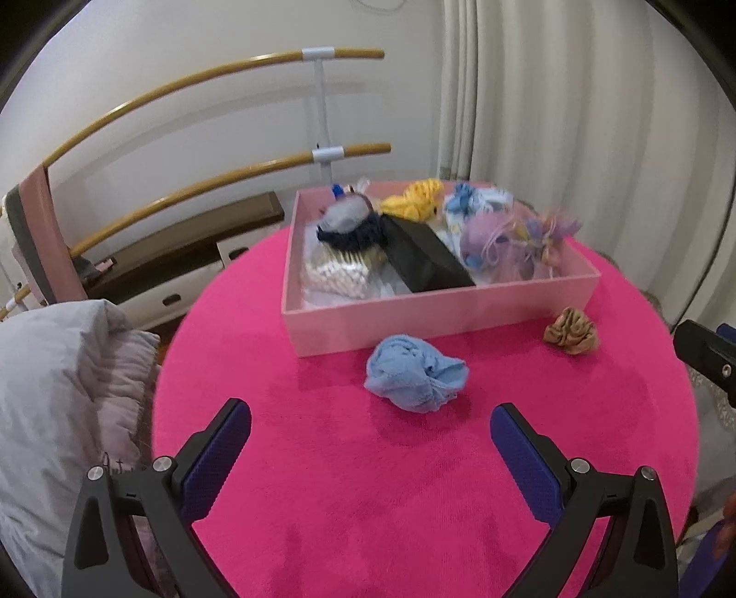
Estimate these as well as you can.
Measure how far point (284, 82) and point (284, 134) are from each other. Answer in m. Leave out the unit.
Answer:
0.281
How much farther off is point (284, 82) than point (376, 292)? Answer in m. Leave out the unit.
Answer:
0.709
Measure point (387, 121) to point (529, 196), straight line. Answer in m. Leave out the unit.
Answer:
0.858
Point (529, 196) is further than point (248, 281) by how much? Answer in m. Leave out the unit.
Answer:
0.773
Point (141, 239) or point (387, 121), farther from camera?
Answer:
point (387, 121)
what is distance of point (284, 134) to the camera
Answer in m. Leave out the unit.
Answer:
1.137
